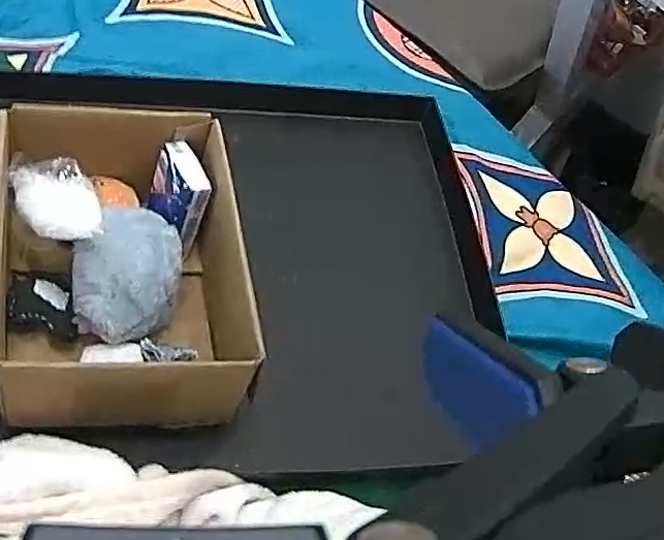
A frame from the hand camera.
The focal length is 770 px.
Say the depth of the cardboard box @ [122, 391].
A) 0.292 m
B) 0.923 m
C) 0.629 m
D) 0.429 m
D) 0.429 m

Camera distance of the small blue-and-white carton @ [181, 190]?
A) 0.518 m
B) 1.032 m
A) 0.518 m

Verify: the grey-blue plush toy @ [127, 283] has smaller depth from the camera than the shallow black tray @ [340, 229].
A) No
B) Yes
B) Yes

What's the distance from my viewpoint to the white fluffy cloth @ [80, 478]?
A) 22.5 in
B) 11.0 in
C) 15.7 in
C) 15.7 in

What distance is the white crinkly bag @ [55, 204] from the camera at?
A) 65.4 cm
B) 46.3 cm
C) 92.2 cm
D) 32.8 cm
B) 46.3 cm

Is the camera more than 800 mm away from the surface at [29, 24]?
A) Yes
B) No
B) No

